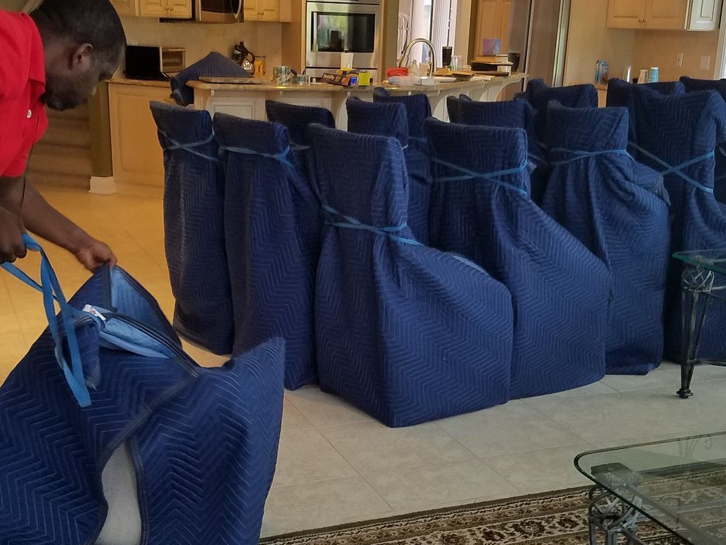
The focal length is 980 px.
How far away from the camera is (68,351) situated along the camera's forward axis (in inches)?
70.6

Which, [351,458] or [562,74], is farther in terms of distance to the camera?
[562,74]

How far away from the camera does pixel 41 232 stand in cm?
216

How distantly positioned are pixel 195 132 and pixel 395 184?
1.03 m

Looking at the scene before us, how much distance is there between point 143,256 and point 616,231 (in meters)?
2.86

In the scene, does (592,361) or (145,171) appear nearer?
(592,361)

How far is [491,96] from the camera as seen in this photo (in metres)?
9.05

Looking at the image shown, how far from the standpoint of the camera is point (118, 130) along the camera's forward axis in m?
7.81

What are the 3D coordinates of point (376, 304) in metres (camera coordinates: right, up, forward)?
(0.04, -0.11, 3.13)

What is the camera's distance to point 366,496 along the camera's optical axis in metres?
2.64

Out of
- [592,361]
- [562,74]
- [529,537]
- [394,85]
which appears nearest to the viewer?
[529,537]

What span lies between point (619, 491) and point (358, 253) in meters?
1.52

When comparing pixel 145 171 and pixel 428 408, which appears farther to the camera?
pixel 145 171

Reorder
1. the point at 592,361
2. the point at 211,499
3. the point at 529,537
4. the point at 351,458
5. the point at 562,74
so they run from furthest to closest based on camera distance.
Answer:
the point at 562,74, the point at 592,361, the point at 351,458, the point at 529,537, the point at 211,499

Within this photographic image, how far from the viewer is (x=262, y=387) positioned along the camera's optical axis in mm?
1871

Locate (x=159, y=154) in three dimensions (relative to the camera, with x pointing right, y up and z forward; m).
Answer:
(-1.55, 0.89, 7.52)

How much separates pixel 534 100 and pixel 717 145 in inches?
34.7

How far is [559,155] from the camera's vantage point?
3.70 meters

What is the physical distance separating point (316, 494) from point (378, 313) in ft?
2.25

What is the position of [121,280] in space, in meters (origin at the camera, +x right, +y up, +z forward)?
(-0.49, -0.02, 1.99)

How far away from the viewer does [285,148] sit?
347 cm

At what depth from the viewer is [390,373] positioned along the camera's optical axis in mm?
3108

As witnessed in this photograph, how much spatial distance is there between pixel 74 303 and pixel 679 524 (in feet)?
3.98
